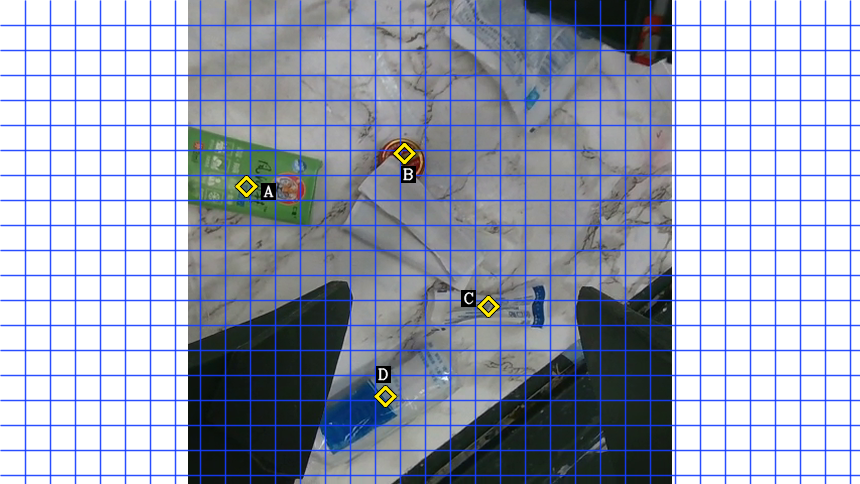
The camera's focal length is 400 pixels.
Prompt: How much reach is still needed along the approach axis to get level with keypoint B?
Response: roughly 10.1 centimetres

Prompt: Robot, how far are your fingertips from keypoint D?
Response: roughly 10.4 centimetres

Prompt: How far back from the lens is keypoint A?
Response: roughly 18.1 centimetres

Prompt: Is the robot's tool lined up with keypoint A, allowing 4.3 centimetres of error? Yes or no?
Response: no

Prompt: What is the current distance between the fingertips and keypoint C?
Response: roughly 10.7 centimetres

